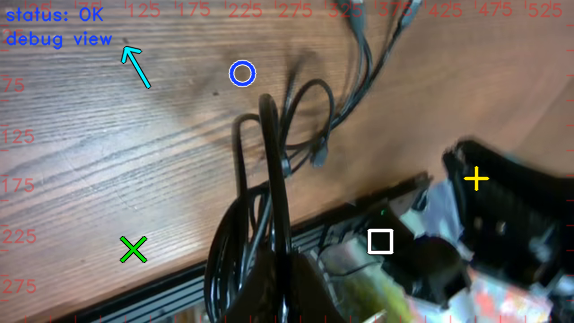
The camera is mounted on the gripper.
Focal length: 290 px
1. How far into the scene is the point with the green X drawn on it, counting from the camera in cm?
About 28.9 centimetres
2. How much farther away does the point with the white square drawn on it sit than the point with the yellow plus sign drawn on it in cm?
About 20.2 centimetres
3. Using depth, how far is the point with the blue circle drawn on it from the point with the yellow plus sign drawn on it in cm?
About 20.2 centimetres
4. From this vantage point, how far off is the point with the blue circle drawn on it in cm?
About 23.0 centimetres
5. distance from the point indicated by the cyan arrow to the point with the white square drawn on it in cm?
About 39.2 centimetres
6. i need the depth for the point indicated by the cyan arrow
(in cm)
About 18.0 centimetres
